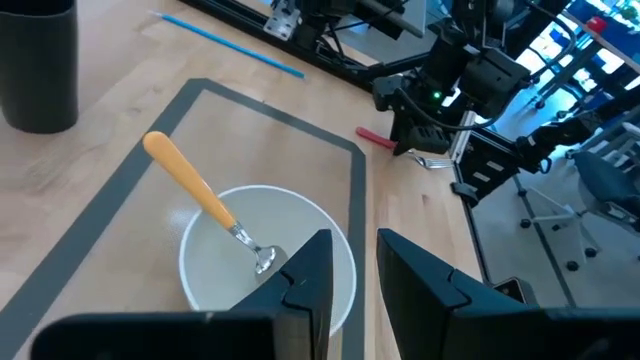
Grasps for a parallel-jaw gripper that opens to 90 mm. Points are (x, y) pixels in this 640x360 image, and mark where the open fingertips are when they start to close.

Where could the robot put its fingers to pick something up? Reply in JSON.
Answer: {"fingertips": [[155, 251], [259, 224]]}

